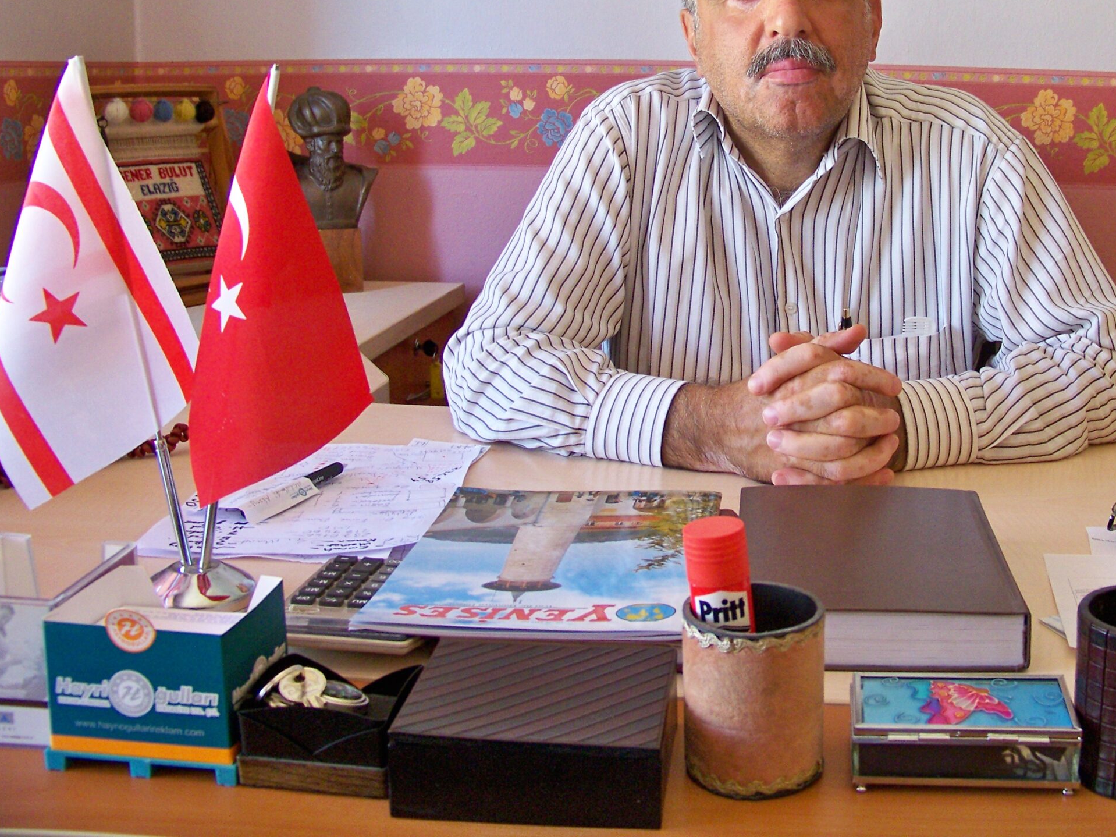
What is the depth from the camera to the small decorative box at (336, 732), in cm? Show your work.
Edge pixels: (238, 707), (400, 707)
Actual span parallel to the image plane ≈ 8.7 cm
Span in the image = 400 - 238 = 162 px
Focal length ≈ 1420 px
Depth = focal length · actual span / span in the image = 1420 · 8.7 / 162 = 76.3 cm
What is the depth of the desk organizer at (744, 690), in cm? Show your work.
Edge pixels: (754, 582), (752, 799)
Actual span parallel to the image plane ≈ 10.6 cm
Span in the image = √((754 - 752)² + (799 - 582)²) = 217 px
Depth = focal length · actual span / span in the image = 1420 · 10.6 / 217 = 69.4 cm
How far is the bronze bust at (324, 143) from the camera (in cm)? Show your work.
Edge pixels: (300, 94), (357, 228)
Actual span parallel to the image plane ≈ 23.5 cm
Span in the image = √((357 - 300)² + (228 - 94)²) = 146 px
Depth = focal length · actual span / span in the image = 1420 · 23.5 / 146 = 228.6 cm
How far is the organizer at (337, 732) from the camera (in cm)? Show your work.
Edge pixels: (239, 705), (403, 705)
Actual span parallel to the image plane ≈ 8.8 cm
Span in the image = 403 - 239 = 164 px
Depth = focal length · actual span / span in the image = 1420 · 8.8 / 164 = 76.2 cm
